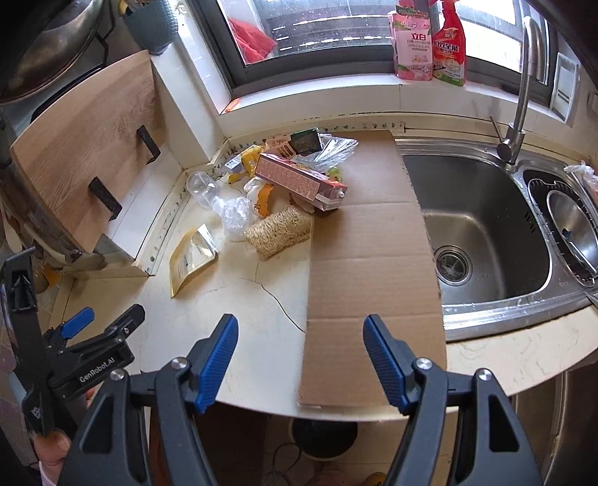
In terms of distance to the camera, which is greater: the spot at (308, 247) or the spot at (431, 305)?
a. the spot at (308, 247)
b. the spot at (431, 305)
a. the spot at (308, 247)
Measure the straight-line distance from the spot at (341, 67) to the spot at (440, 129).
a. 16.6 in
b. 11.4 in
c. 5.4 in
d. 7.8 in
b. 11.4 in
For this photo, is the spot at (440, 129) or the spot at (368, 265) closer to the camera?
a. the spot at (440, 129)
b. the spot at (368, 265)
b. the spot at (368, 265)
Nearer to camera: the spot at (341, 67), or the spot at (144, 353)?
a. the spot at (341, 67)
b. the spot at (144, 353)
b. the spot at (144, 353)
